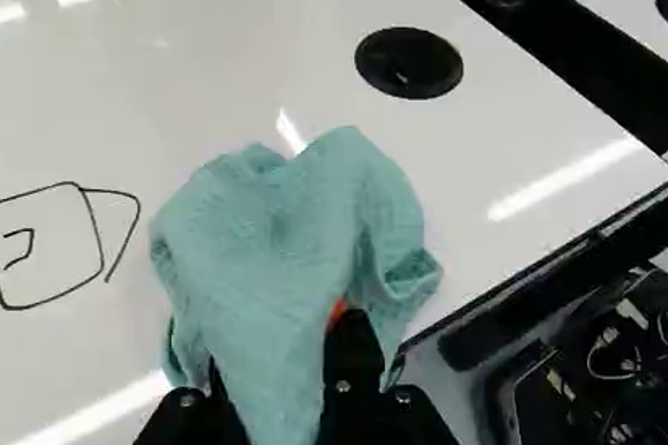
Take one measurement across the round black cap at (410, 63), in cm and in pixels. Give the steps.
Actual size ≈ 9.0 cm
Opposite edges: (355, 63), (463, 63)
Size in the image = 463 - 355 = 108 px
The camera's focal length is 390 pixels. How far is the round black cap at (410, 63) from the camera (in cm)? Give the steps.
Distance = focal length · actual size / size in the image = 390 · 9.0 / 108 = 32.5 cm
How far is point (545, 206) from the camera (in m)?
0.252
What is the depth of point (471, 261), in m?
0.233
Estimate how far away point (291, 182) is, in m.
0.168
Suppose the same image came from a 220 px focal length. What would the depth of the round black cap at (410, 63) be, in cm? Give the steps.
Distance = focal length · actual size / size in the image = 220 · 9.0 / 108 = 18.3 cm
